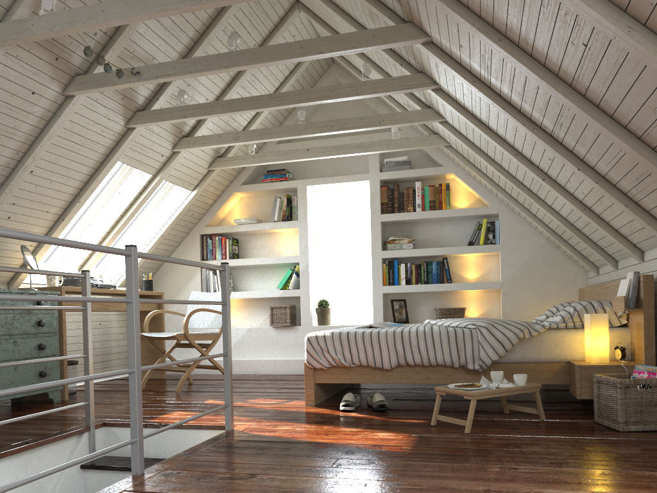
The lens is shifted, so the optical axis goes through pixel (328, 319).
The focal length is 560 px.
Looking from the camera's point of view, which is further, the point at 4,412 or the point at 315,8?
the point at 315,8

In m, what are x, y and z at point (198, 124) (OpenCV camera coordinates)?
(-1.02, -1.53, 4.42)

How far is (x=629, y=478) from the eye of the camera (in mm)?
1825

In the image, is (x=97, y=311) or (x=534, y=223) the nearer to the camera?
(x=534, y=223)

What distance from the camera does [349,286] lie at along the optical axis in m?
5.61

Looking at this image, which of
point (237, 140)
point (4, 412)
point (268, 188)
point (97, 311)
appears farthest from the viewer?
point (268, 188)

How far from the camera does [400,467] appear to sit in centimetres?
203

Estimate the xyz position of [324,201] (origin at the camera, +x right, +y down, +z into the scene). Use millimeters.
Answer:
(-35, -1168, 5590)

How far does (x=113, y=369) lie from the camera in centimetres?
535

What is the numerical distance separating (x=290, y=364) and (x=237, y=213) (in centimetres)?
166

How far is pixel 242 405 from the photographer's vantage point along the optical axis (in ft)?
11.6

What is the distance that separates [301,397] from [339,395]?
263 millimetres

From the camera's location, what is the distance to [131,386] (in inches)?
79.6

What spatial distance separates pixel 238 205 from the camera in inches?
226

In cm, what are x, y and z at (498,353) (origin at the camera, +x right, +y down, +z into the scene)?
(91, 18, 302)

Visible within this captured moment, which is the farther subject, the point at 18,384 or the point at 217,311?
the point at 217,311

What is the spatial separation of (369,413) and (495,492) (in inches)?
57.0

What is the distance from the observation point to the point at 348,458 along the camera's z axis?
217 centimetres

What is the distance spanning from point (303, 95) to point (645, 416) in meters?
2.60

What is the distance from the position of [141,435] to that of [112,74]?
220 cm

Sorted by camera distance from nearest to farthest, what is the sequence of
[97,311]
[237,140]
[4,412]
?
[4,412] → [237,140] → [97,311]

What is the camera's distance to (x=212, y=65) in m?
3.02

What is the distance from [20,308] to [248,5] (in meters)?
2.61
